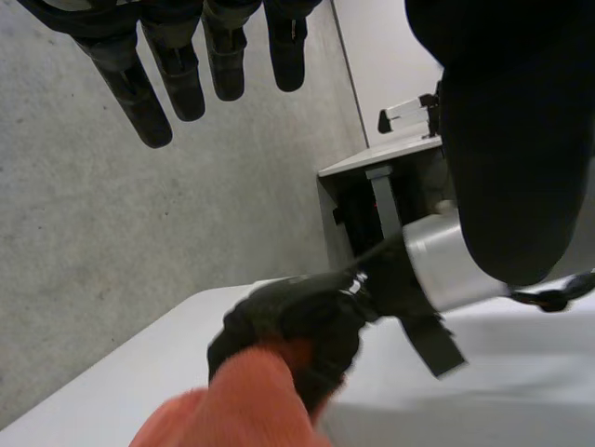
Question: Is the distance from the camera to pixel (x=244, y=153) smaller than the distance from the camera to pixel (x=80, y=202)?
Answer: no

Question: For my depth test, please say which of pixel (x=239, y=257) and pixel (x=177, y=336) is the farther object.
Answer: pixel (x=239, y=257)

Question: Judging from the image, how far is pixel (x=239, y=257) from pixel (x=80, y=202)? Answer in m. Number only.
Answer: 0.50

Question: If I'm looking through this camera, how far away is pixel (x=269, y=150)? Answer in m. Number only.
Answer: 1.37

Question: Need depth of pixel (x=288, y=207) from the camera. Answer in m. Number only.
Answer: 1.44

